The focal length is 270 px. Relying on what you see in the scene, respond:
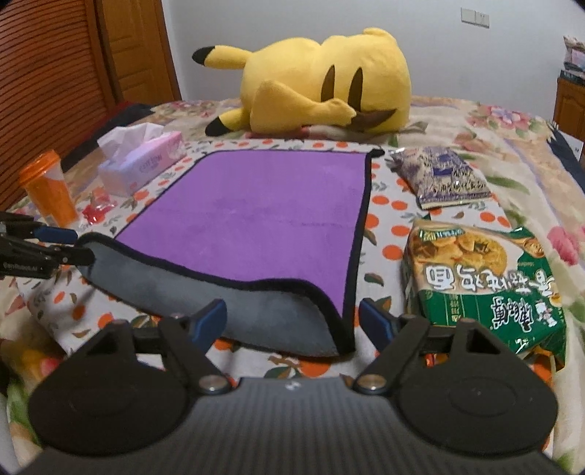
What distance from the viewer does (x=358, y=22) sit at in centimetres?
110.0

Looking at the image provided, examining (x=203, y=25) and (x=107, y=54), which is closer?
(x=107, y=54)

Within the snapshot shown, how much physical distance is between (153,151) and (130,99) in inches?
54.90

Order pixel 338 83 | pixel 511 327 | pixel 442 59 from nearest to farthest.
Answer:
pixel 511 327 → pixel 338 83 → pixel 442 59

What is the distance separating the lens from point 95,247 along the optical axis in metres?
0.231

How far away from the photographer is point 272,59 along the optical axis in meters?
0.482

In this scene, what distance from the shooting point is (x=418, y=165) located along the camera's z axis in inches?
12.32

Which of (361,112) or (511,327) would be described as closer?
(511,327)

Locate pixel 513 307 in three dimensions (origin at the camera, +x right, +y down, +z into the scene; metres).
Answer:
(0.153, 0.047, 0.139)

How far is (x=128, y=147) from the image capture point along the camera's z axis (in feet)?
1.279

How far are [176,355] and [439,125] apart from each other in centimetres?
69.4

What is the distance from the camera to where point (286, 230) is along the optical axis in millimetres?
279

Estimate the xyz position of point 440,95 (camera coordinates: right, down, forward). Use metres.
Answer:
(0.832, -0.829, 1.221)

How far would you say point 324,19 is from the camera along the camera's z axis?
114.5cm

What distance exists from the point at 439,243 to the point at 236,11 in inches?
71.80

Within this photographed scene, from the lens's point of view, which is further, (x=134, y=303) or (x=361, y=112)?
(x=361, y=112)

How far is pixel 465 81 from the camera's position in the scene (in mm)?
1099

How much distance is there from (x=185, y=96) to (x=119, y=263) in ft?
6.563

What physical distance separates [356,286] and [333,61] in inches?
18.31

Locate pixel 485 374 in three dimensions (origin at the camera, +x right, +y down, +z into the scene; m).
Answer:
(0.048, 0.034, 0.049)

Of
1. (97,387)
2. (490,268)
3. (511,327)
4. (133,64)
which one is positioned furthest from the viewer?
(133,64)

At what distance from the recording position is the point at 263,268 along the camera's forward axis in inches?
9.52

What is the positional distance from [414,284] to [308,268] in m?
0.094
